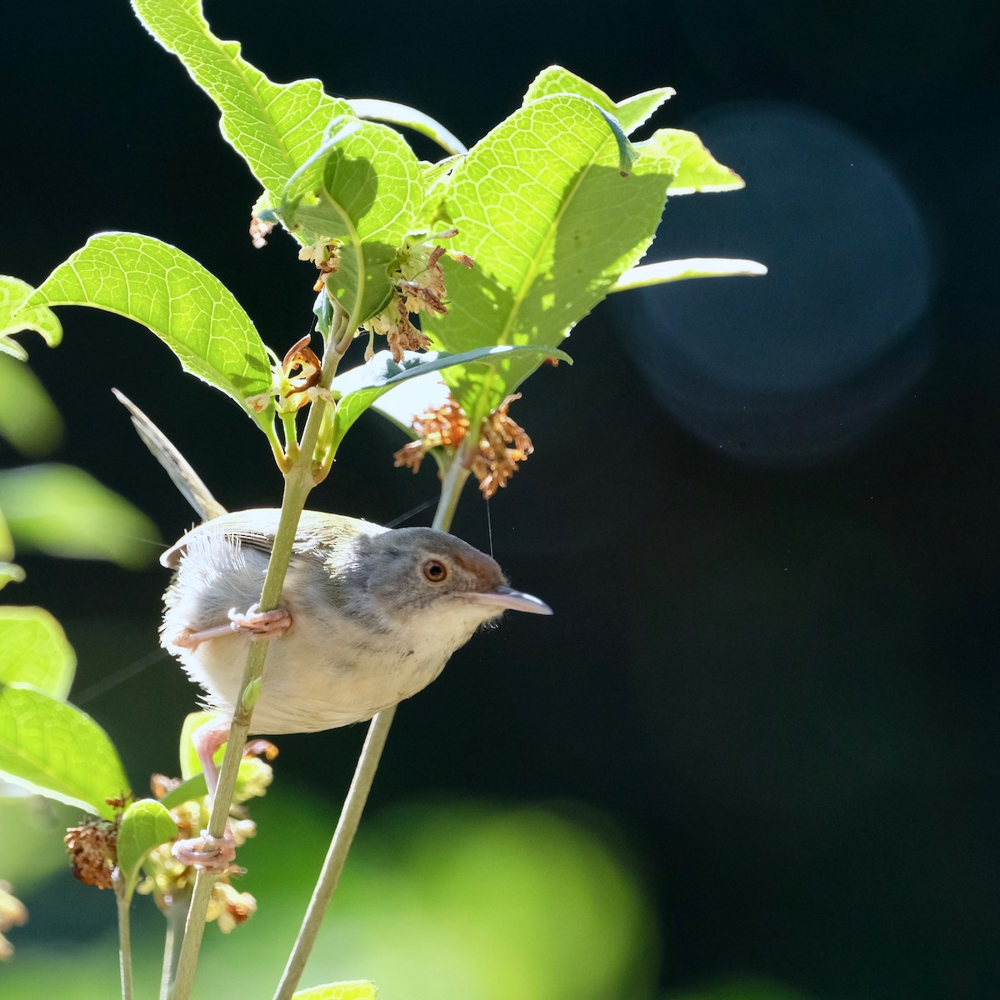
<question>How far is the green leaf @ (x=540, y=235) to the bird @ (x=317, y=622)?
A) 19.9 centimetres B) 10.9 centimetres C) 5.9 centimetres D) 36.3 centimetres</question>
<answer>B</answer>
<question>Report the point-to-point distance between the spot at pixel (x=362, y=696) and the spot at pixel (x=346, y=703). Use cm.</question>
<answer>0.5 centimetres</answer>
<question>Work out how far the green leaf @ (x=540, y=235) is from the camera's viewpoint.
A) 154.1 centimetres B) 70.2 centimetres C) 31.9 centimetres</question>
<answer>C</answer>
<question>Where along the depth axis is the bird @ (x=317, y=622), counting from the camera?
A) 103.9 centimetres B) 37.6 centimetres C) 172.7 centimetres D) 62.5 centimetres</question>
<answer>B</answer>
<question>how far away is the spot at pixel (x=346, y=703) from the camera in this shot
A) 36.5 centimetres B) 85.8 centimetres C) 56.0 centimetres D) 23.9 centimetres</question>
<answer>A</answer>
